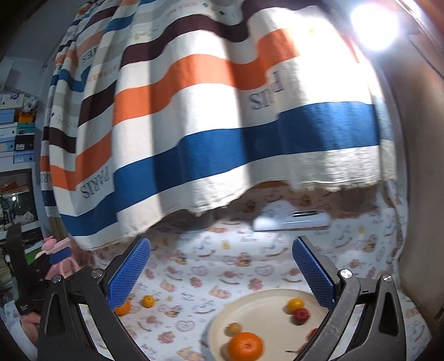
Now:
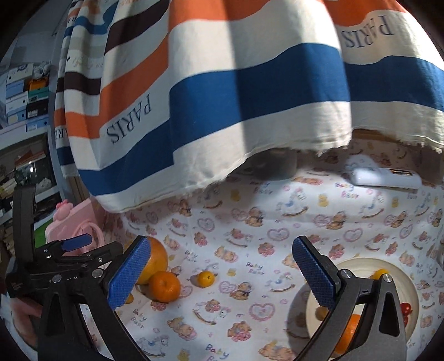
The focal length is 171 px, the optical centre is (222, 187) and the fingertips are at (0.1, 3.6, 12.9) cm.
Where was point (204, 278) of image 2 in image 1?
[146, 300]
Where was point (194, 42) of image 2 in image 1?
[124, 139]
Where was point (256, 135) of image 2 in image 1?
[169, 201]
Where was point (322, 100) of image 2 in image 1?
[196, 179]
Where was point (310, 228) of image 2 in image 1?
[222, 266]
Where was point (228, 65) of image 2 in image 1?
[147, 153]
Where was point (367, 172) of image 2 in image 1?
[266, 219]
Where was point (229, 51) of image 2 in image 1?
[149, 141]
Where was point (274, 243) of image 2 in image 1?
[200, 278]
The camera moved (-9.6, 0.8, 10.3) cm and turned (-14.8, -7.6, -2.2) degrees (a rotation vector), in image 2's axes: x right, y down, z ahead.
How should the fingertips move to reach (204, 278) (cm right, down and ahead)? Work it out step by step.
Same point in image 1: (146, 300)
Lens distortion: too large to triangulate
Estimated depth ≈ 23.7 cm
Right of the camera ≈ -2.8 cm
Down from the camera ≈ 14.2 cm
Offset = (right, down, depth) - fingertips = (-2.8, 14.2, 23.7) - (0.1, 3.6, 12.9) = (-2.9, 10.6, 10.8) cm
Is that point where the fingertips would close? no
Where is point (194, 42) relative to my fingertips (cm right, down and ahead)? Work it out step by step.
Same point in image 1: (124, 139)
Lens distortion: too large to triangulate
Estimated depth ≈ 12.9 cm
Right of the camera ≈ -2.9 cm
Down from the camera ≈ -15.2 cm
Offset = (right, down, depth) - fingertips = (-2.9, -15.2, 12.9) - (0.1, 3.6, 12.9) = (-3.0, -18.8, 0.0) cm
Is that point where the fingertips would close? no
